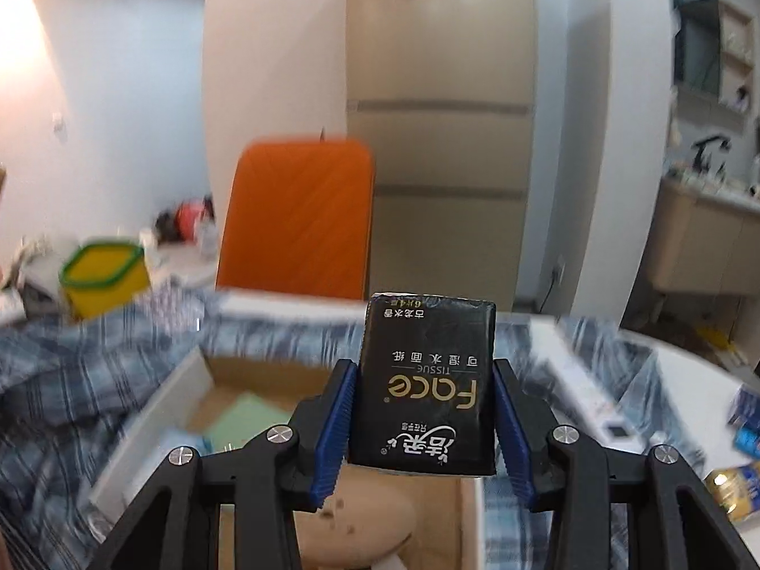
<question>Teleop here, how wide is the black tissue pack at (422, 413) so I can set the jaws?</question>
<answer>About 4.3 cm.</answer>
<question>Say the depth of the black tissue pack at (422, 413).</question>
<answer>About 10.2 cm.</answer>
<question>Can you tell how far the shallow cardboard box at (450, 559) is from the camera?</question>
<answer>About 16.0 cm.</answer>
